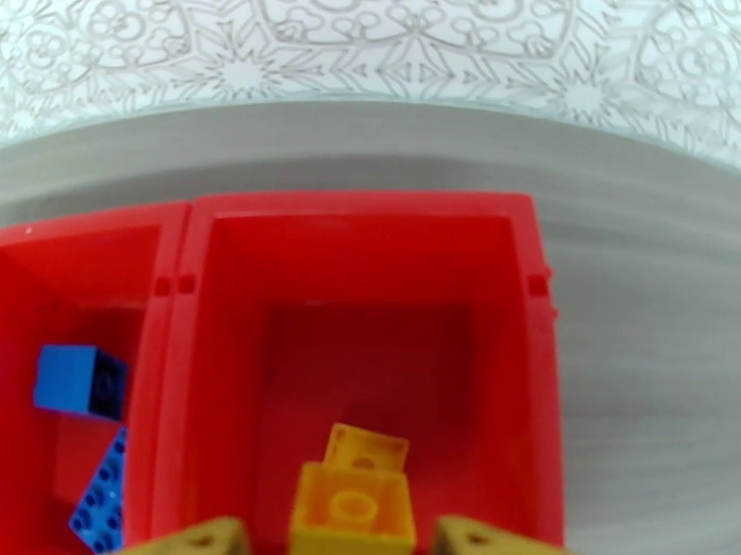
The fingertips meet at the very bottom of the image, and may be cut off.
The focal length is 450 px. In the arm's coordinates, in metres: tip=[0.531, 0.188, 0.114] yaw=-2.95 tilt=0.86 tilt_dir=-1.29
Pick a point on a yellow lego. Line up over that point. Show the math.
Yellow lego: pixel (348, 540)
Going straight down, the gripper lands at: (355, 538)
Gap right in the image: about -0.001 m
Gap up in the image: about -0.001 m
Image right, in the arm's axes = (cos(yaw), sin(yaw)) = (cos(-2.95), sin(-2.95)) = (-0.982, -0.190)
Image up, in the arm's axes = (-sin(yaw), cos(yaw)) = (0.190, -0.982)
Move = gap right * image right + gap up * image up = -0.001 * (-0.982, -0.190) + (-0.001) * (0.190, -0.982) = (0.001, 0.001) m
Target = tip + move = (0.531, 0.188) + (0.001, 0.001) = (0.532, 0.189) m
Distance to move = sqrt(0.001^2 + 0.001^2) = 0.001 m
Lined up before moving (within 0.02 m)? 0.001 < 0.02, so yes
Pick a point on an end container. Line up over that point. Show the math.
End container: pixel (536, 365)
Going straight down, the gripper lands at: (355, 538)
Gap right in the image: about 0.052 m
Gap up in the image: about 0.043 m
Image right, in the arm's axes = (cos(yaw), sin(yaw)) = (cos(-2.95), sin(-2.95)) = (-0.982, -0.190)
Image up, in the arm's axes = (-sin(yaw), cos(yaw)) = (0.190, -0.982)
Move = gap right * image right + gap up * image up = 0.052 * (-0.982, -0.190) + 0.043 * (0.190, -0.982) = (-0.043, -0.052) m
Target = tip + move = (0.531, 0.188) + (-0.043, -0.052) = (0.488, 0.136) m
Distance to move = sqrt((-0.043)^2 + (-0.052)^2) = 0.067 m
Lined up before moving (within 0.02 m)? 0.067 >= 0.02, so no
